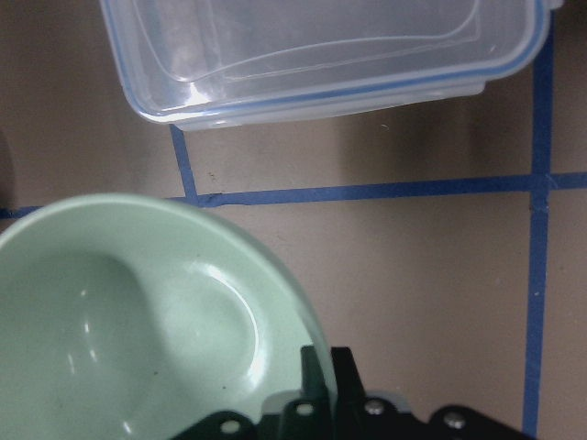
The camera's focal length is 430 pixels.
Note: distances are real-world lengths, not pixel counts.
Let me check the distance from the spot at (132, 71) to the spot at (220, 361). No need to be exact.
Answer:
15 cm
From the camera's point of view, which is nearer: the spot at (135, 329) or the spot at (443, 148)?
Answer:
the spot at (135, 329)
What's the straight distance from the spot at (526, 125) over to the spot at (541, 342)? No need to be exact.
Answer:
15 cm
